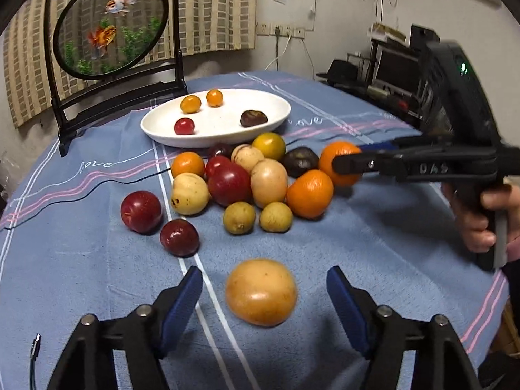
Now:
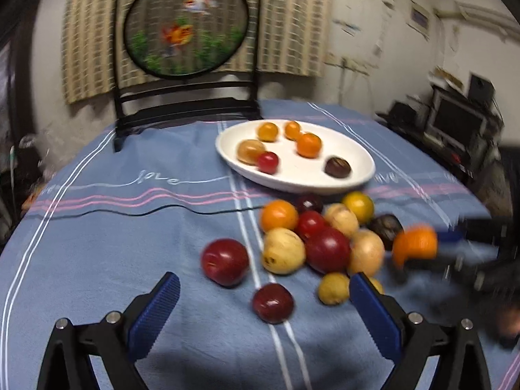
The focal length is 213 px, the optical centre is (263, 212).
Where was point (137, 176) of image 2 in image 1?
[79, 168]
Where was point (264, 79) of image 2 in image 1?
[199, 60]
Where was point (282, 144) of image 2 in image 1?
[205, 112]
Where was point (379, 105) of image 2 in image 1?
[320, 66]
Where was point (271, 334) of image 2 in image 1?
[180, 265]
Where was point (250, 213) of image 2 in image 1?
[169, 172]
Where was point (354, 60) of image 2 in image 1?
[288, 27]
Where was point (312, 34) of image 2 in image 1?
[240, 9]
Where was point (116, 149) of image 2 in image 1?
[62, 154]
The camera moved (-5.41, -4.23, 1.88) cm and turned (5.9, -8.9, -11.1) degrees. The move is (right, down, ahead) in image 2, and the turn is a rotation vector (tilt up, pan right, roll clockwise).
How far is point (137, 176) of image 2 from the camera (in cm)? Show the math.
In image 1: (79, 168)
Lens distortion: too large to triangulate
Depth ≈ 27.7 cm
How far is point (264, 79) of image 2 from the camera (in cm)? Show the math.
In image 1: (199, 60)
Lens distortion: too large to triangulate
Depth ≈ 99.9 cm
